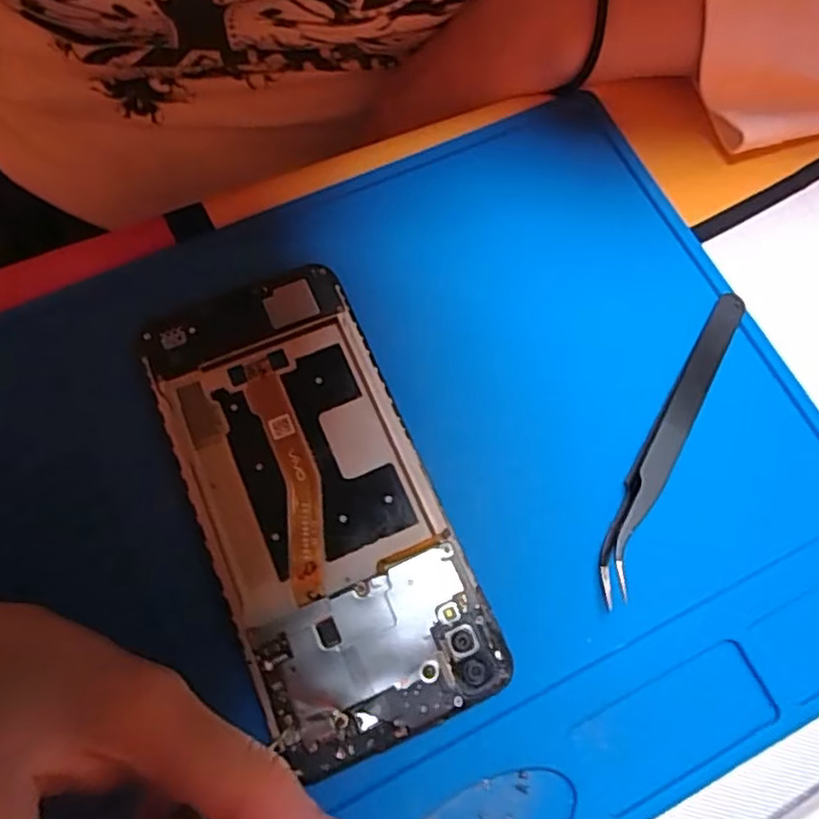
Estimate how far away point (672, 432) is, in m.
0.22
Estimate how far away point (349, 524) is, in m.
0.21
